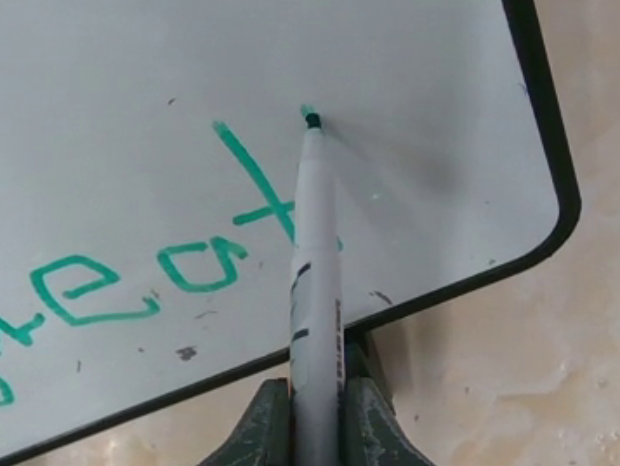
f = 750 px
Prompt: Of the two, the spot at pixel (94, 326) and the spot at pixel (263, 19), which one is farther back?
Response: The spot at pixel (94, 326).

Prompt: Of the two, the spot at pixel (141, 101) and the spot at pixel (46, 421), which one is farther back?
Response: The spot at pixel (46, 421).

Prompt: Of the two, the spot at pixel (257, 421) and the spot at pixel (79, 63), which one is farther back?
Response: The spot at pixel (79, 63).

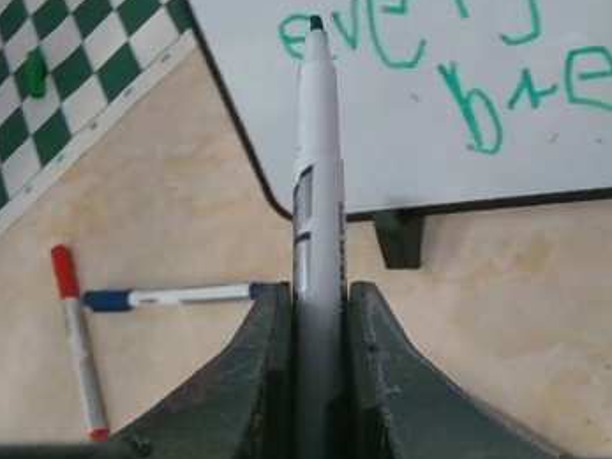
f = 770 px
Prompt: Of the two, the spot at pixel (346, 34) and the spot at pixel (253, 343), which one is farther back?
Response: The spot at pixel (346, 34).

Prompt: Of the two, the spot at pixel (374, 353) and the spot at pixel (417, 334), which one is farther back?
Response: The spot at pixel (417, 334).

Prompt: Of the two, the spot at pixel (387, 76) and the spot at pixel (18, 302), which one is farther back?
Response: The spot at pixel (18, 302).

